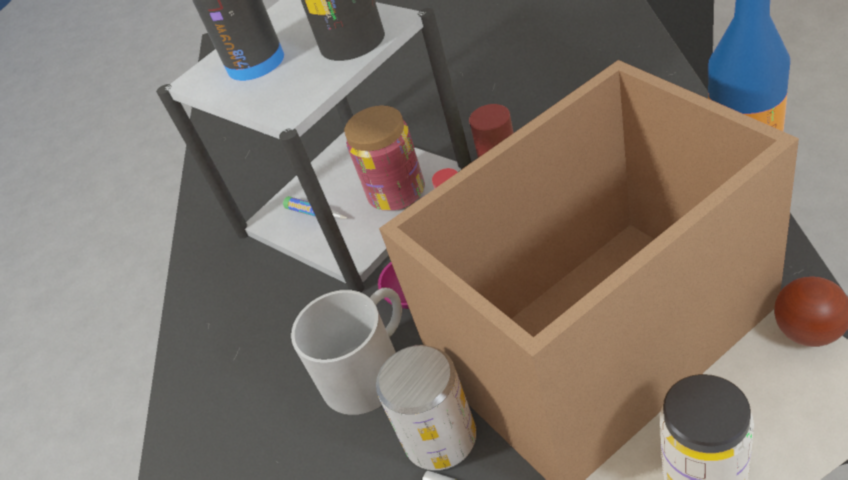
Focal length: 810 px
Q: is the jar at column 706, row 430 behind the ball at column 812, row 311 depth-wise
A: No.
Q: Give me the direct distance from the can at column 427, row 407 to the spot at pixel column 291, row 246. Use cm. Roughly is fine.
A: 40
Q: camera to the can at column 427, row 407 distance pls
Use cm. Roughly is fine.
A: 70
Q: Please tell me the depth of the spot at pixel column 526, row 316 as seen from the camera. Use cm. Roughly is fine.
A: 88
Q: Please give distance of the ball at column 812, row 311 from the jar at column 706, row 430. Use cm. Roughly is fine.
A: 19
